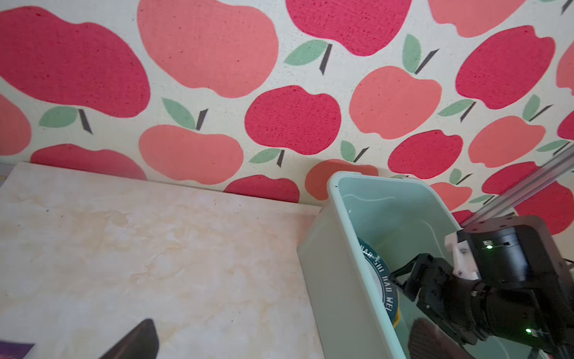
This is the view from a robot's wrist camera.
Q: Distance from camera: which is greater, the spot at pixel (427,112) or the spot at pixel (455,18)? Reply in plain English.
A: Probably the spot at pixel (427,112).
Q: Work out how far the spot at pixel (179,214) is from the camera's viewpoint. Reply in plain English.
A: I'd say 486 millimeters.
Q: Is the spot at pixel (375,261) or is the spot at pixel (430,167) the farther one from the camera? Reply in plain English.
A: The spot at pixel (430,167) is the farther one.
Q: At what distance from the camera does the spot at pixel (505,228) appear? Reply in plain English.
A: Somewhere near 265 millimeters.
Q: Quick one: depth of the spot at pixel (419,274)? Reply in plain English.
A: Depth: 376 millimeters.
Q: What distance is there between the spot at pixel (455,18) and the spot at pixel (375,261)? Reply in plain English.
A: 435 millimeters
